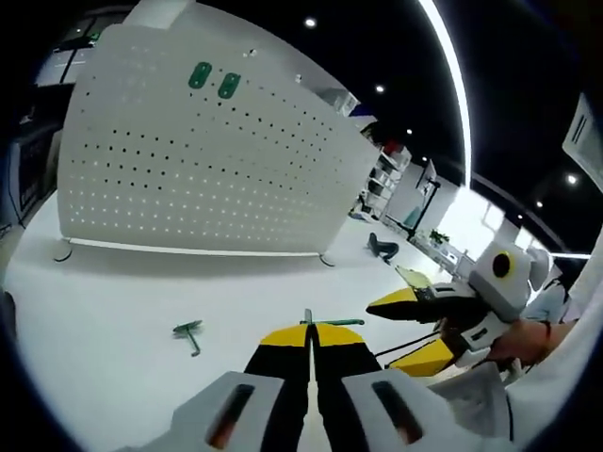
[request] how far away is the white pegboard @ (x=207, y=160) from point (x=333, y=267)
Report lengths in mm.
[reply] 454
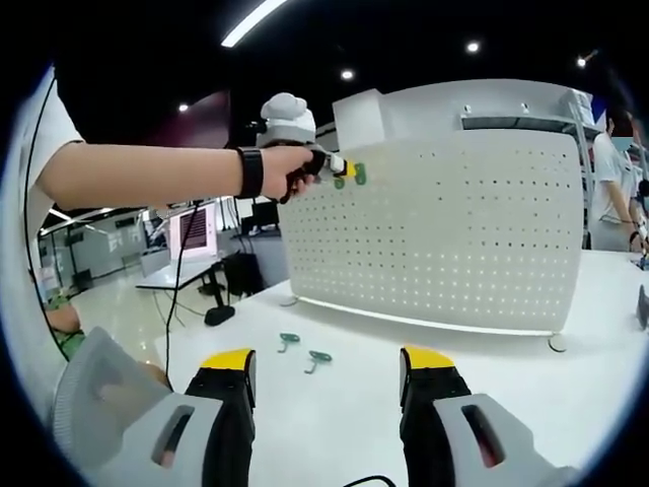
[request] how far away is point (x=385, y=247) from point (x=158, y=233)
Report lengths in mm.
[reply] 4939
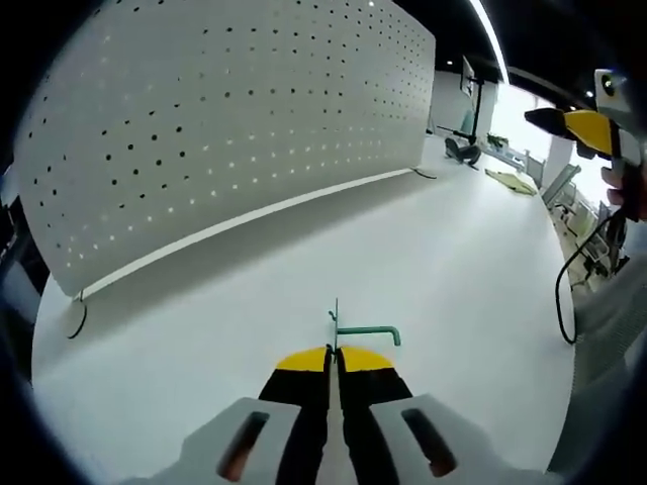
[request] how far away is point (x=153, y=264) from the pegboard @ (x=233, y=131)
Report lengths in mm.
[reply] 167
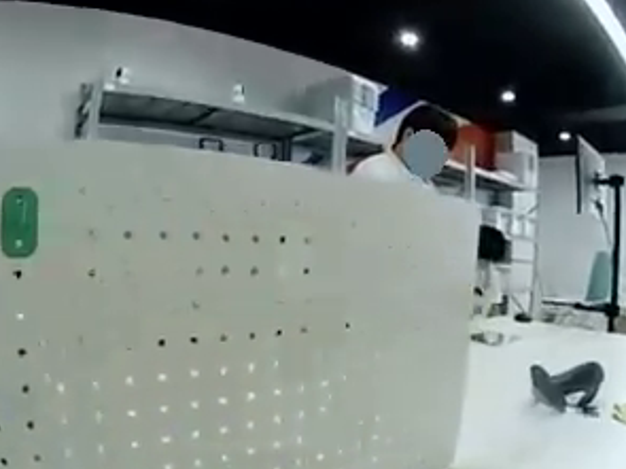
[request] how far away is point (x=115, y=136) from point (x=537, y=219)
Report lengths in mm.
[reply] 4501
